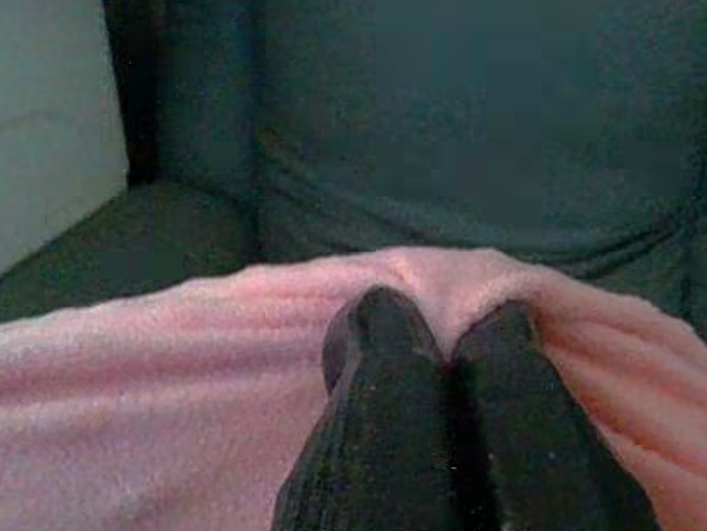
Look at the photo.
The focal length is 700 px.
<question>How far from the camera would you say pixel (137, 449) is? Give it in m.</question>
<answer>0.103</answer>
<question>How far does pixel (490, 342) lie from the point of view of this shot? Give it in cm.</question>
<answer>8.4</answer>
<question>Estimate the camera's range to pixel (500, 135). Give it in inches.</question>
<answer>27.9</answer>
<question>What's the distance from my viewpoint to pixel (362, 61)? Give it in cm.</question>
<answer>73.2</answer>
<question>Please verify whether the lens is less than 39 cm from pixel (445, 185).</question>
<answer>No.</answer>
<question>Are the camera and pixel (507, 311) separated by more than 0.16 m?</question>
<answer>No.</answer>
